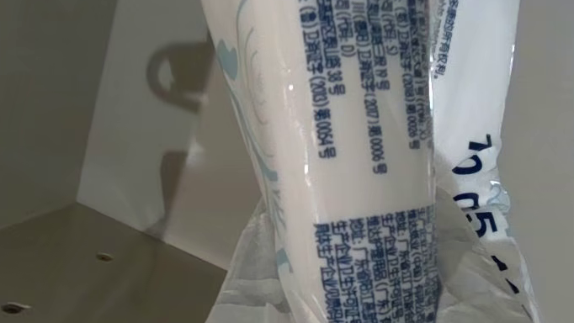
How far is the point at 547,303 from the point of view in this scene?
0.261 m

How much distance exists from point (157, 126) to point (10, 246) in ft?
0.321

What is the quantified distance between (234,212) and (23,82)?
121mm

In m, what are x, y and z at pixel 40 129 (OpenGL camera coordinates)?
(-0.121, 0.015, -0.275)

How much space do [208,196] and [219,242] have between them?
2.7 cm

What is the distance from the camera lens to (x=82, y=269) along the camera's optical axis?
26.3cm

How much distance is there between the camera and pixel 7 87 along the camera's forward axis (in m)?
0.244

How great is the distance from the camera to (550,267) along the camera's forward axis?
259 mm

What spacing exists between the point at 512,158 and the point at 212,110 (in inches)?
6.09

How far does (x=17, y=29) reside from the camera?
0.783ft

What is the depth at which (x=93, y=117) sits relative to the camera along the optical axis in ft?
1.039

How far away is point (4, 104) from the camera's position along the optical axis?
24.6cm

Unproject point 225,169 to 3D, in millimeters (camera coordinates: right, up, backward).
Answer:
(-34, -5, -302)

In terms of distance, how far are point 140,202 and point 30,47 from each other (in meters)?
0.105

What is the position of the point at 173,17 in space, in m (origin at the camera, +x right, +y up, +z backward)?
(-0.059, 0.074, -0.297)

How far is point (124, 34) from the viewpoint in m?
0.304

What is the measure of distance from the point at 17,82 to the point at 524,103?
0.752 ft

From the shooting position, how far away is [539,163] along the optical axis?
254mm
